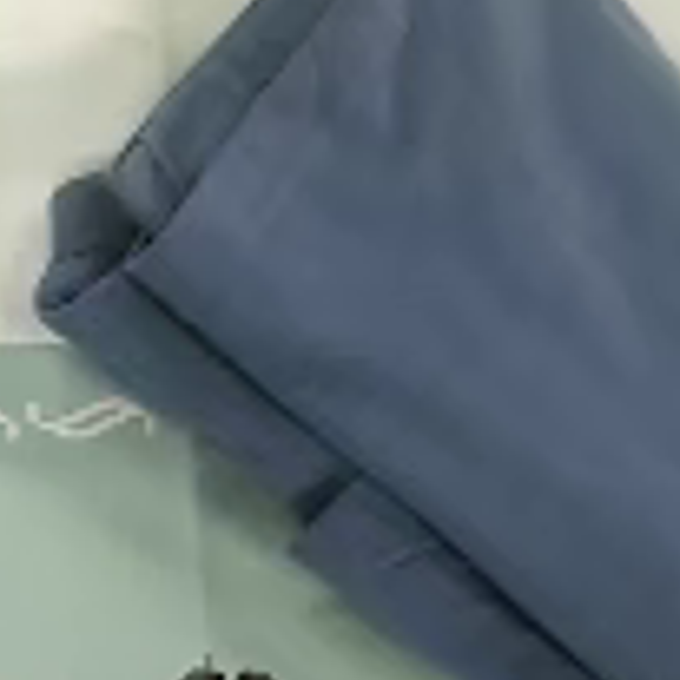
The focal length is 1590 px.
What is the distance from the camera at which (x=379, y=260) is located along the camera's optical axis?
15.35 inches

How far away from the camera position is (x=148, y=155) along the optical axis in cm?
38.7

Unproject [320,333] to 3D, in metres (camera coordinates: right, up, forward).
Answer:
(-0.005, 0.001, 0.380)

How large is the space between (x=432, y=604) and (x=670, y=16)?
192 millimetres

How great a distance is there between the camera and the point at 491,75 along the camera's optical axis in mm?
412

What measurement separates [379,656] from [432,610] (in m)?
0.018

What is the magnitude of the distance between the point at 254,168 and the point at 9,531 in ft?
0.338

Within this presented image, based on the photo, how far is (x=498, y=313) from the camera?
402mm

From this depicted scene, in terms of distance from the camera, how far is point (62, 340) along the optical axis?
1.248 ft

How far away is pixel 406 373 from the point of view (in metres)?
0.388

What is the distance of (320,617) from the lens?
1.316 feet

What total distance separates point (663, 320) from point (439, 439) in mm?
75

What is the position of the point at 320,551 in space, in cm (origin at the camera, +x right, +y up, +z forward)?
(-0.5, -5.4, 40.2)

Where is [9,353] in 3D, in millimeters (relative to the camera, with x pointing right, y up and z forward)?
(-78, -3, 374)

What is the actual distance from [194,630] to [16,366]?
3.06 inches

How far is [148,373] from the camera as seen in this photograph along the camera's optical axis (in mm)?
386

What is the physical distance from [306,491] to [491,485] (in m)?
0.047

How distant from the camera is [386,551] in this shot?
0.406 metres
